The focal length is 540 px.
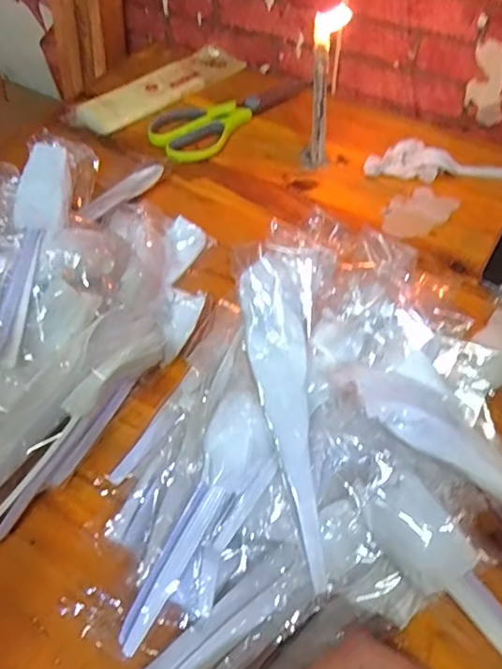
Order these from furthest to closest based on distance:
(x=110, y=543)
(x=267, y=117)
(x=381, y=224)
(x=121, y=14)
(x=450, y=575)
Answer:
(x=121, y=14) > (x=267, y=117) > (x=381, y=224) > (x=110, y=543) > (x=450, y=575)

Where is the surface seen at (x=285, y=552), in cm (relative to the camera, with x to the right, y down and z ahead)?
(1.8, 11.5, 28.3)

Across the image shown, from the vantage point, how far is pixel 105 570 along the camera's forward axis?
0.30m

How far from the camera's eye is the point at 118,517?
311 mm

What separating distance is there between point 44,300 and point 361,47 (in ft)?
1.39

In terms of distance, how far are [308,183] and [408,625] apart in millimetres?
377

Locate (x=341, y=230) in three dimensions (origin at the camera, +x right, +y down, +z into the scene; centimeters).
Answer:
(6.7, -7.8, 40.0)

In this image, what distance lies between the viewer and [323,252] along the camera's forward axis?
388 mm

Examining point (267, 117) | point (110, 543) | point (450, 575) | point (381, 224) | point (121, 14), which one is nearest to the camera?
point (450, 575)

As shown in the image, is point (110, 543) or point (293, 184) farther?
point (293, 184)

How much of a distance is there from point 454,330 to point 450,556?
0.14m

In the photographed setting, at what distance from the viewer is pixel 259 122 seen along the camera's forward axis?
55.9 cm

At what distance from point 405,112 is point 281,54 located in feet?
0.51

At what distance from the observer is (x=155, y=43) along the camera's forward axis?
669mm

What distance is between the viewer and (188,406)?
0.33 m

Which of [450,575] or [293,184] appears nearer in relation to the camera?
[450,575]

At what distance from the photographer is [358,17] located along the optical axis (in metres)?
0.53

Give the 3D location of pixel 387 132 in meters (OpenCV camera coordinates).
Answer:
(0.148, -0.219, 0.583)

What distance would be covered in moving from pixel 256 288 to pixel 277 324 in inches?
0.91

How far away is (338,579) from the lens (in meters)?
0.28

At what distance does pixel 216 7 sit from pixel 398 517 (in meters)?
0.59

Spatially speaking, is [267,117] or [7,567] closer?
[7,567]

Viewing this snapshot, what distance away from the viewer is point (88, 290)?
14.35 inches
